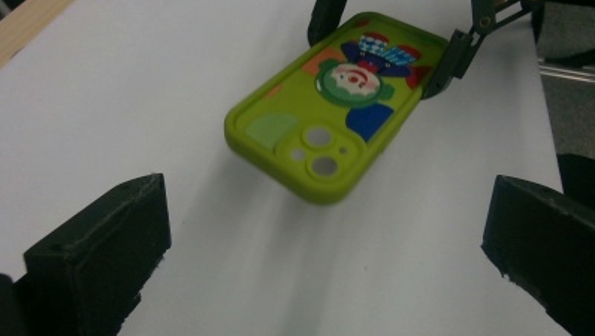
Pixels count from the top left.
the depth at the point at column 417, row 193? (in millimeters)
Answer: Around 237 mm.
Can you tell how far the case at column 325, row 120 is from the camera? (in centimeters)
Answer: It's roughly 17.3 cm from the lens.
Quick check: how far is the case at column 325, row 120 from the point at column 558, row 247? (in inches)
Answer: My estimate is 4.7 in.
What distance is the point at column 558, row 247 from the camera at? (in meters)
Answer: Around 0.068 m.
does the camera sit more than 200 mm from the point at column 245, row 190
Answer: yes
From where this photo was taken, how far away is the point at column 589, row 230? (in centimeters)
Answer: I'd estimate 6.3 cm.
